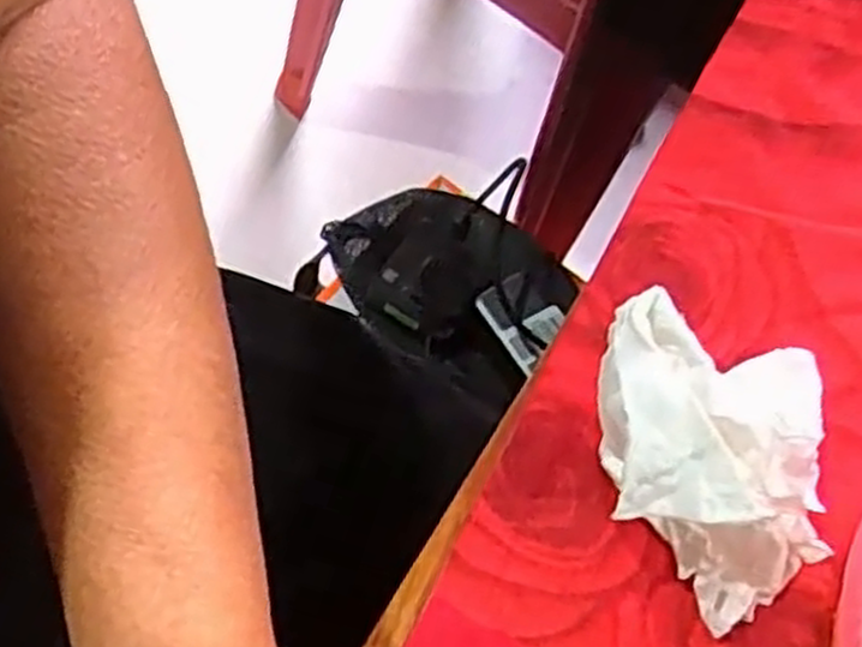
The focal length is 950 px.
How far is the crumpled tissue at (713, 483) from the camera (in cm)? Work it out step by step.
Edges: (655, 286), (718, 638)
Physical size ≈ 10.7 cm
Size in the image = √((718 − 655)² + (638 − 286)²) = 358 px
Depth = focal length × physical size / size in the image = 950 × 10.7 / 358 = 28.4 cm
